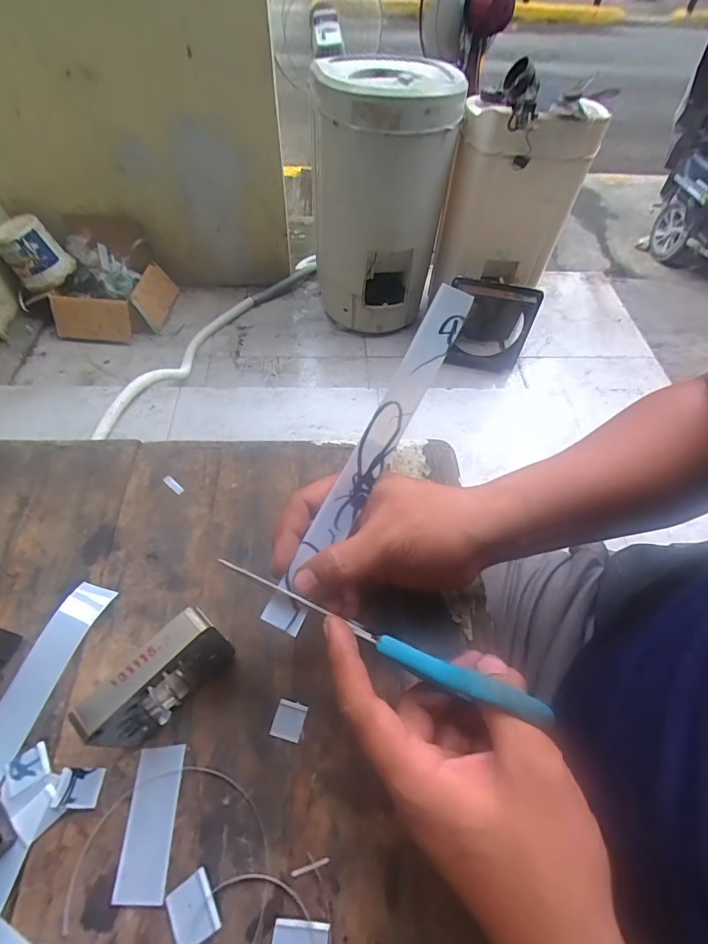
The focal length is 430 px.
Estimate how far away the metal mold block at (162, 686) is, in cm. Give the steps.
Endpoints: (87, 744), (215, 628)
True size ≈ 9.8 cm
Size in pixels = √((215 - 87)² + (744 - 628)²) = 173 px
Distance from the camera = focal length · true size / size in pixels = 430 · 9.8 / 173 = 24.4 cm
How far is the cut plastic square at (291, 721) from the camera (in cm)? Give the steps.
Endpoints: (296, 702), (284, 741)
True size ≈ 2.5 cm
Size in pixels = √((296 - 284)² + (741 - 702)²) = 41 px
Distance from the camera = focal length · true size / size in pixels = 430 · 2.5 / 41 = 26.2 cm
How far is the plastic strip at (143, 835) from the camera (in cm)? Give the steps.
Endpoints: (163, 747), (137, 906)
True size ≈ 9.0 cm
Size in pixels = √((163 - 137)² + (906 - 747)²) = 161 px
Distance from the camera = focal length · true size / size in pixels = 430 · 9.0 / 161 = 24.0 cm
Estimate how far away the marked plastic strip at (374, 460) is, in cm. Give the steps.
Endpoints: (458, 289), (278, 627)
True size ≈ 23.5 cm
Size in pixels = √((458 - 278)² + (627 - 289)²) = 383 px
Distance from the camera = focal length · true size / size in pixels = 430 · 23.5 / 383 = 26.4 cm
